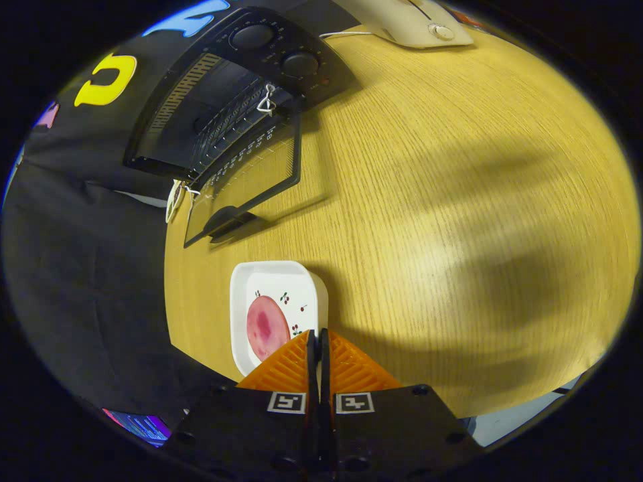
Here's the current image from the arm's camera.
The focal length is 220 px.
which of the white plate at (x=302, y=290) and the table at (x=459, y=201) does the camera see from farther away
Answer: Of the pair the white plate at (x=302, y=290) and the table at (x=459, y=201), the one farther out is the white plate.
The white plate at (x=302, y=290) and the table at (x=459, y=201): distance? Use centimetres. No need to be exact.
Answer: The estimated distance from the table at (x=459, y=201) to the white plate at (x=302, y=290) is 14 cm.
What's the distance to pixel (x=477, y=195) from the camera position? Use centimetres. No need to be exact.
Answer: The camera sees pixel (x=477, y=195) at a depth of 11 cm.
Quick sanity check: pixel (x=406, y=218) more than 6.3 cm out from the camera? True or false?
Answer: true
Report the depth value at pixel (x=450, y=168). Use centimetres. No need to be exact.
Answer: The camera sees pixel (x=450, y=168) at a depth of 12 cm.
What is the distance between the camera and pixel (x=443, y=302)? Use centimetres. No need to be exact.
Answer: The z-distance from the camera to pixel (x=443, y=302) is 12 cm.
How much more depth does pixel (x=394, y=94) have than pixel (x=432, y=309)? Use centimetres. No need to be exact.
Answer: Relative to pixel (x=432, y=309), pixel (x=394, y=94) is further back by 3 cm.
